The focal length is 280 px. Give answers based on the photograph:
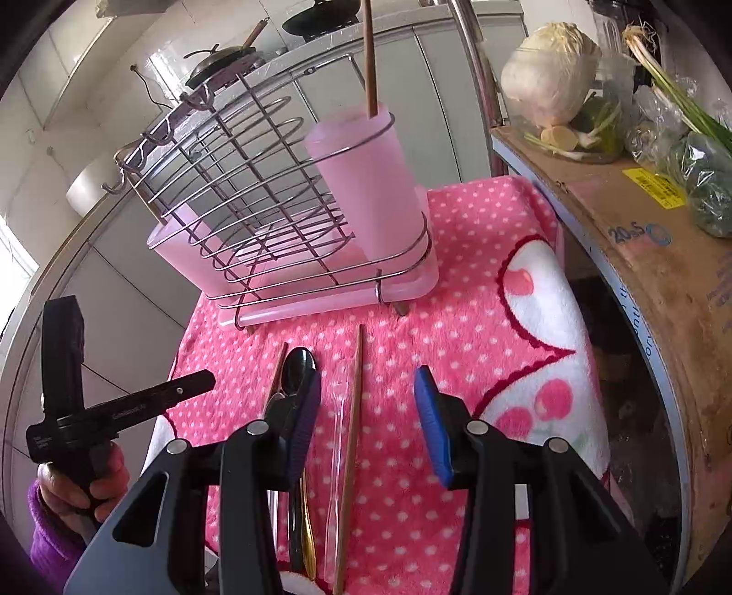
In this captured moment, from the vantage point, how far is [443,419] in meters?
0.084

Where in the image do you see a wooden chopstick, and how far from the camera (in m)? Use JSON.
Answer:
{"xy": [355, 412], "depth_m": 0.217}

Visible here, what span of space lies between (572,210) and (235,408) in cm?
41.7

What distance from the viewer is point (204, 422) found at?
0.271 meters

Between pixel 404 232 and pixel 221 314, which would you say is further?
pixel 221 314

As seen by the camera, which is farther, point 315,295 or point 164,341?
point 164,341

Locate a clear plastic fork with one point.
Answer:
(336, 435)

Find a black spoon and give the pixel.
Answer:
(298, 366)

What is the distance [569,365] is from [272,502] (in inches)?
10.23

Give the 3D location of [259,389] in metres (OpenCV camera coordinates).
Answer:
(-0.112, 0.092, 0.272)

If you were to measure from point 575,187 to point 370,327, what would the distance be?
10.88 inches

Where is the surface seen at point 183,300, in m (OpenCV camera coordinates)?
(-0.778, -0.006, 1.018)

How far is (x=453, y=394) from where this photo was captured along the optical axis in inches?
7.77

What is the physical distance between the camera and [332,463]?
0.200 m

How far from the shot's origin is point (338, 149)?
147 mm

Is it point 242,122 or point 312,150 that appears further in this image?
point 242,122

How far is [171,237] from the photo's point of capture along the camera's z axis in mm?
223

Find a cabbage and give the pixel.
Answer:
[549,78]

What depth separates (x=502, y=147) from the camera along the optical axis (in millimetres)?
358

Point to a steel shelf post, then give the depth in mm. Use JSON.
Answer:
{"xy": [476, 69], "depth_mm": 305}

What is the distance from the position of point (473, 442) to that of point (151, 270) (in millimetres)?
1198

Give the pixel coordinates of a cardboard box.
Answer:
[641, 238]

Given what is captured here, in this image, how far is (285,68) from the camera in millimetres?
601
